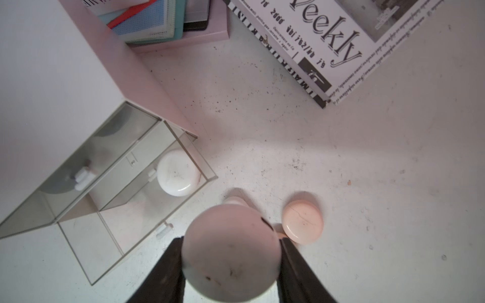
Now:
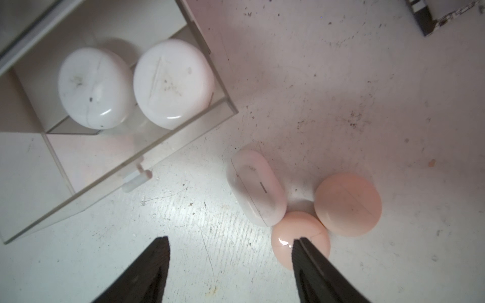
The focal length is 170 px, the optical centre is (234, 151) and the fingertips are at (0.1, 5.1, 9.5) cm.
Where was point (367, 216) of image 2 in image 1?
[314, 226]
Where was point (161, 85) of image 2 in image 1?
[172, 174]
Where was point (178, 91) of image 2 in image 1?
[182, 176]
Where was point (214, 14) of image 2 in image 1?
[197, 114]
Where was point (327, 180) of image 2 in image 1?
[286, 207]
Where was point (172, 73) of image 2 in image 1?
[178, 168]
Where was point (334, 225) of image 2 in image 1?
[297, 237]
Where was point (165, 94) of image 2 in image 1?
[175, 179]
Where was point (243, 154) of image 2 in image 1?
[229, 200]
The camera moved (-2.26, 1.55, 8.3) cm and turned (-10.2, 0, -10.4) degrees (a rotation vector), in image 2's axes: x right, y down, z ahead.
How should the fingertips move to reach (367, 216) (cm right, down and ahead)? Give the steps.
In image 1: (314, 226)
Lens distortion: small
With the camera's turn undone = (314, 226) rotated by (10.2, 0, 10.4) degrees = (298, 204)
Parallax in x = 298 - 367 = -69 px
Pixels from centre = 298 - 234 = 64 px
Depth = (focal length * move right - pixels from centre * move ahead) / parallax = (170 * (-2.26) - 64 * 8.3) / (-69) = (-384.2 - 531.2) / (-69) = -915.4 / (-69) = 13.3 cm
Right of the camera ≈ 10.5 cm
Down from the camera ≈ 4.7 cm
From the fingertips = (right, down, depth) - fingertips = (10.5, 4.7, 13.3) - (0.1, 5.1, 9.5) = (10.4, -0.4, 3.8) cm
If I closed now, would that point be between the fingertips? no
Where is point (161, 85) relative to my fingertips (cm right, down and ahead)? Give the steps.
In image 1: (172, 174)
Lens distortion: small, but non-square pixels can throw off triangulation
Estimated depth ≈ 9.7 cm
Right of the camera ≈ -4.2 cm
Down from the camera ≈ -3.5 cm
From the fingertips = (right, down, depth) - fingertips = (-4.2, -3.5, 9.7) - (0.1, 5.1, 9.5) = (-4.3, -8.6, 0.2) cm
If I closed now, would that point be between the fingertips? no
